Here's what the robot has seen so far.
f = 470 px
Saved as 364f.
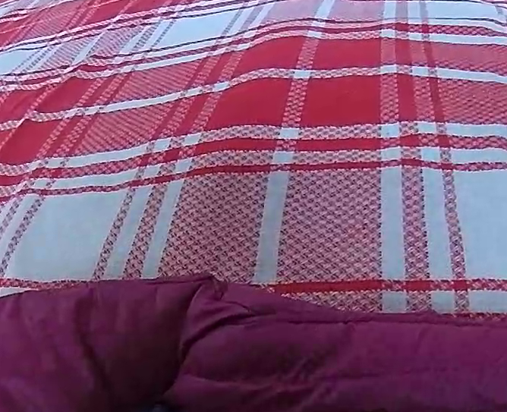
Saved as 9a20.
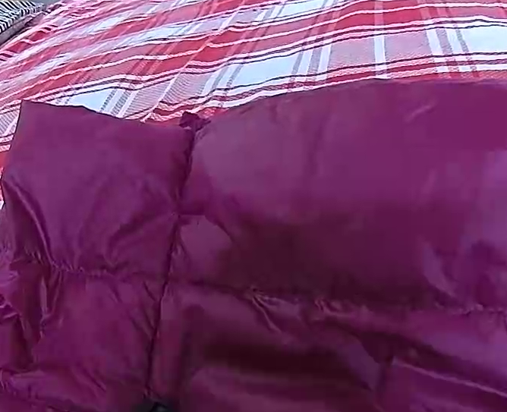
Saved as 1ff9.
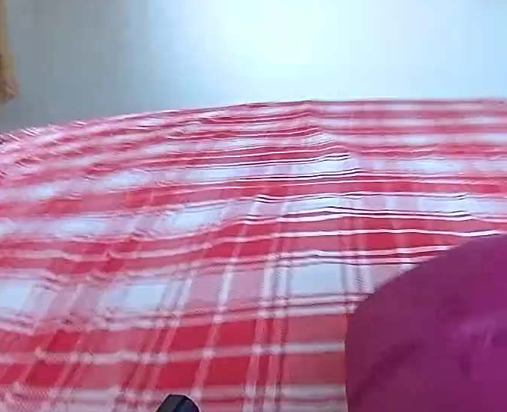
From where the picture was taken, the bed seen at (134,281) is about forty-five centimetres away.
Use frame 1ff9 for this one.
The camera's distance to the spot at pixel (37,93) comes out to two hundred twenty-nine centimetres.
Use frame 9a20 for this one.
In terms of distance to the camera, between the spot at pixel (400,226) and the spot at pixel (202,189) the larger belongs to the spot at pixel (202,189).
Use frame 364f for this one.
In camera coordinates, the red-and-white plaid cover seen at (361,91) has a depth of nineteen centimetres.
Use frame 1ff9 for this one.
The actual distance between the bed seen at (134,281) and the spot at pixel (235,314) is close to thirteen centimetres.
